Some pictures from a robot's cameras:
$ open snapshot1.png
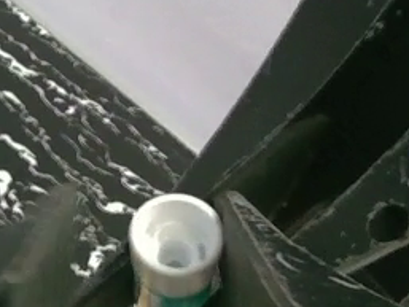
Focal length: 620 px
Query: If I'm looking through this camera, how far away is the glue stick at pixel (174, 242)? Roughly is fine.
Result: 13 cm, roughly.
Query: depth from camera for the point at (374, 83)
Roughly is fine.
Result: The depth is 16 cm.
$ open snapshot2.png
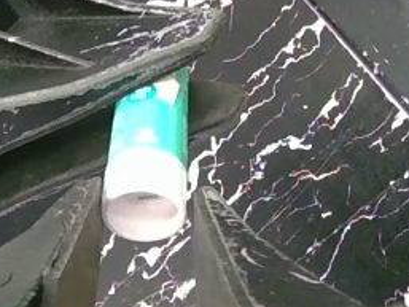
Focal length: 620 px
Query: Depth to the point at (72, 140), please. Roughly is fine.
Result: I'd say 18 cm.
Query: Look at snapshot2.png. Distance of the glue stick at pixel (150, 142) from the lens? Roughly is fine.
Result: Close to 14 cm.
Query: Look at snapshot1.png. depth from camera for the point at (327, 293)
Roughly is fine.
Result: Estimated at 9 cm.
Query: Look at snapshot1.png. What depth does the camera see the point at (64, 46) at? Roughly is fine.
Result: It's 86 cm away.
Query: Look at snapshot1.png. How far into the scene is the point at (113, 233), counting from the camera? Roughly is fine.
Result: Estimated at 69 cm.
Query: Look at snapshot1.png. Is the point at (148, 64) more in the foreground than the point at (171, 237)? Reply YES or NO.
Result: NO
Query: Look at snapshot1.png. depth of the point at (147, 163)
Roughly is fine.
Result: The point at (147, 163) sits about 80 cm away.
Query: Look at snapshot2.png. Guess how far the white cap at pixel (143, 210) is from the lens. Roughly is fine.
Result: Close to 14 cm.
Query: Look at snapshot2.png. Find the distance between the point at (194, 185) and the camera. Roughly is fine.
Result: About 56 cm from the camera.
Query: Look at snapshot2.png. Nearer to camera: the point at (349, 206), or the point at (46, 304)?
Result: It looks like the point at (46, 304) is nearer.
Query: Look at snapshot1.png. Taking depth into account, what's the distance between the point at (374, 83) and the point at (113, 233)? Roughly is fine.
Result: It comes to 56 cm.
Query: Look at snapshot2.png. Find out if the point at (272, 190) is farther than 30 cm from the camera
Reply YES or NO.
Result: YES
